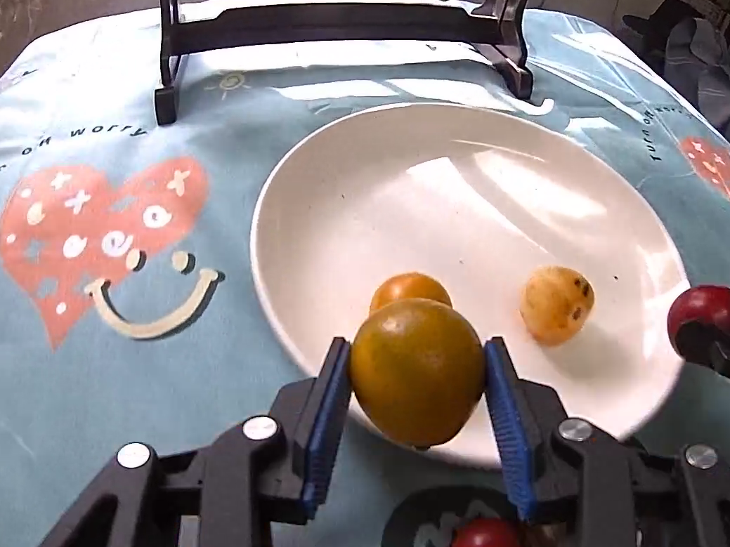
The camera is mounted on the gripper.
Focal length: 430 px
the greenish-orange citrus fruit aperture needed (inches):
1.5
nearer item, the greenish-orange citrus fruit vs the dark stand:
greenish-orange citrus fruit
